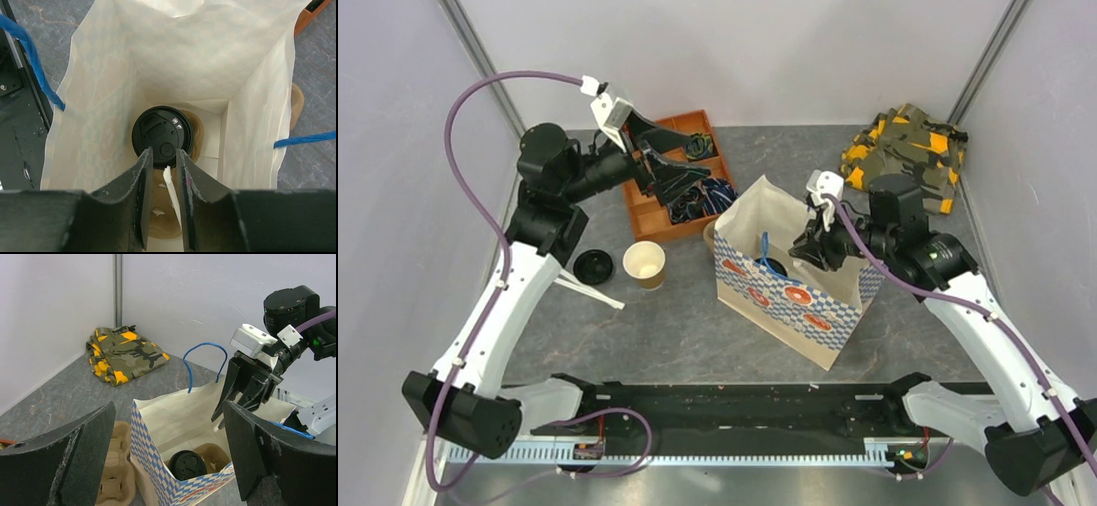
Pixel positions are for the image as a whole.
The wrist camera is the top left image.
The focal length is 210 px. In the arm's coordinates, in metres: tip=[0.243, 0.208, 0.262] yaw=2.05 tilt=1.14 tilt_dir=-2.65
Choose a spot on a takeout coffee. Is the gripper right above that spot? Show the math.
Takeout coffee: pixel (161, 137)
Spot straight below the gripper: (168, 168)
Error right in the picture: about -0.007 m
Error up in the picture: about 0.040 m
Picture right, in the arm's axes = (cos(yaw), sin(yaw)) = (cos(2.05), sin(2.05)) = (-0.461, 0.887)
Picture up, in the arm's axes = (-sin(yaw), cos(yaw)) = (-0.887, -0.461)
Move = error right * picture right + error up * picture up = -0.007 * (-0.461, 0.887) + 0.040 * (-0.887, -0.461) = (-0.032, -0.025) m
Target = tip + move = (0.243, 0.208) + (-0.032, -0.025) = (0.211, 0.183) m
Length of the move = sqrt((-0.032)^2 + (-0.025)^2) = 0.041 m
Lined up (within 0.02 m)? 0.041 >= 0.02, so no
